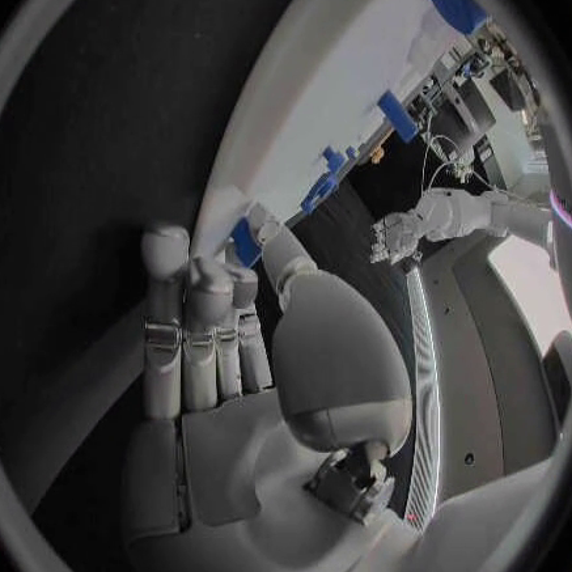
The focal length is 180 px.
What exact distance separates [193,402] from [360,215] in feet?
7.495

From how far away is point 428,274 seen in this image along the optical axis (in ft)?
7.025

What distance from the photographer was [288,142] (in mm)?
62

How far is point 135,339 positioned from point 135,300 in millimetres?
59

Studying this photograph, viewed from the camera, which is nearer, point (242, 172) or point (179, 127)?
point (179, 127)

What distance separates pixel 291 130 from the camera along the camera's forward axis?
0.056m

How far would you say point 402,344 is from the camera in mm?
1535

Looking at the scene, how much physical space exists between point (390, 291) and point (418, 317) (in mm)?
672

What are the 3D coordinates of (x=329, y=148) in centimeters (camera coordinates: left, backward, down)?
(-3.0, -10.5, -7.4)

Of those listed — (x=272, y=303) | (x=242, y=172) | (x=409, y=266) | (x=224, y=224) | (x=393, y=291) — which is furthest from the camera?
(x=409, y=266)

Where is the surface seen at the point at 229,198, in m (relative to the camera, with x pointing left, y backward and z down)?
(0.028, -0.083, -0.036)

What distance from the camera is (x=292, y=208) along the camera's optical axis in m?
0.247

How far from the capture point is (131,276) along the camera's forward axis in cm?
6.3

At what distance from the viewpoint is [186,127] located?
0.125 feet

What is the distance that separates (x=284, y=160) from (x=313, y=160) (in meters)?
0.049

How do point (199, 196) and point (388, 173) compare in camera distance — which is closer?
point (199, 196)

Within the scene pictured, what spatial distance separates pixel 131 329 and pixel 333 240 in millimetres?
1368

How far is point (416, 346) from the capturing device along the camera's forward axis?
68.72 inches

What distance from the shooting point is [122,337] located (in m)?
0.087

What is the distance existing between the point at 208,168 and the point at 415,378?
2.220 meters

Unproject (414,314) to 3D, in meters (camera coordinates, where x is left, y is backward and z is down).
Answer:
(-1.720, -2.011, 0.297)

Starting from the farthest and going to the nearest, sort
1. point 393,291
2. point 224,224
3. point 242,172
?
point 393,291 → point 224,224 → point 242,172

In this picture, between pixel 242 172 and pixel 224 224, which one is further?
pixel 224 224
